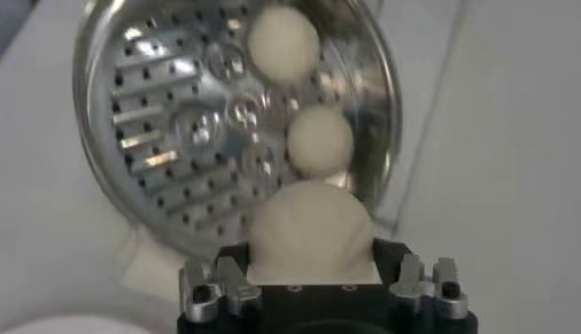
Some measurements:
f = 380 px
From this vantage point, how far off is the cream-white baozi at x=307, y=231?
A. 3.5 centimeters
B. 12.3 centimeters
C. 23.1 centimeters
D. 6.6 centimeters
C. 23.1 centimeters
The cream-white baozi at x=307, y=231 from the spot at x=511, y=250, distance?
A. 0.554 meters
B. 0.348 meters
B. 0.348 meters
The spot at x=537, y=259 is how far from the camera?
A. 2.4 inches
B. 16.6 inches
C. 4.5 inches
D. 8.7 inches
B. 16.6 inches
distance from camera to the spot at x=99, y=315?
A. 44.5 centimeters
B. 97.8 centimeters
A. 44.5 centimeters
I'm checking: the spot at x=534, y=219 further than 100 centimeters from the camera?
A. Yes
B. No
B. No
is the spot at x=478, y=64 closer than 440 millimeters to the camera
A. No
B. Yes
A. No
